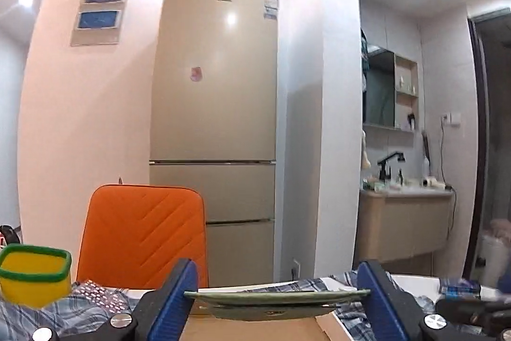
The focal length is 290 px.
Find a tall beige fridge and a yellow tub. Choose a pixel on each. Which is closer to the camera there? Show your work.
Tall beige fridge: pixel (214, 79), depth ≈ 110.4 cm
Yellow tub: pixel (35, 275), depth ≈ 30.4 cm
Comparison: 30.4 < 110.4
Answer: yellow tub
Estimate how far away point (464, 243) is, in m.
1.771
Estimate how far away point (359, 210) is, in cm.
160.4
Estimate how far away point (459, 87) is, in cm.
179.8
